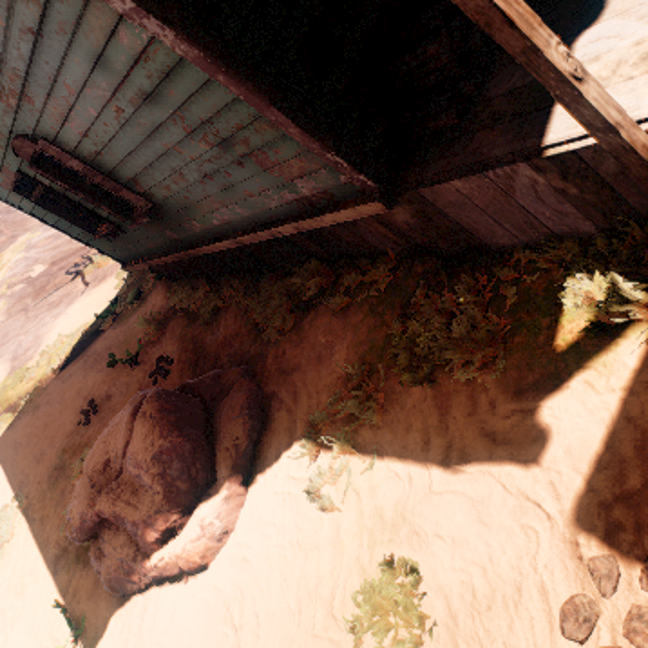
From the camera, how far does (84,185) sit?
282 inches

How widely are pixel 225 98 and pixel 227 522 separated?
401cm

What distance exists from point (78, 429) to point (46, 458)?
2.89 feet

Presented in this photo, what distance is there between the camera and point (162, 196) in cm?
632

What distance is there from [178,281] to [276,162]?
6.89 m

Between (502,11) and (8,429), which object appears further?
(8,429)

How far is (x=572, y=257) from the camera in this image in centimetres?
372

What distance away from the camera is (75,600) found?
7.61 metres

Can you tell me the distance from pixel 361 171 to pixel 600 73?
1614 mm

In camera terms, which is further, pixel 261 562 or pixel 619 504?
pixel 261 562

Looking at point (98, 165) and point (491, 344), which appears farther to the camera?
point (98, 165)

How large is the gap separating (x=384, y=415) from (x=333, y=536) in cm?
101

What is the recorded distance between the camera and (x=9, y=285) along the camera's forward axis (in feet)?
70.9

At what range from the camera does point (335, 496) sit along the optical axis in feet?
16.1

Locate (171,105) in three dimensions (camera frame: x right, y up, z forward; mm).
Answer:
(-1173, 1675, 4227)

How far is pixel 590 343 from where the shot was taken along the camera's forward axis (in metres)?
3.55

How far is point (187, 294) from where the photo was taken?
10.3 meters

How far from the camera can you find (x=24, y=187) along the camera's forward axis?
8777mm

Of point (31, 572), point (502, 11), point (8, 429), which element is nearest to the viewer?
point (502, 11)

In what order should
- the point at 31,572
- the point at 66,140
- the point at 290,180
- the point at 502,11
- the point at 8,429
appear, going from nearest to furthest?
the point at 502,11
the point at 290,180
the point at 66,140
the point at 31,572
the point at 8,429

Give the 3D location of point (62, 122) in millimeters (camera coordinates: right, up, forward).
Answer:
(-2541, 1969, 5342)

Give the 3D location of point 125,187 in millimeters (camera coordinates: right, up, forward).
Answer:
(-2271, 1580, 6388)

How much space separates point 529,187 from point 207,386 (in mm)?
4757
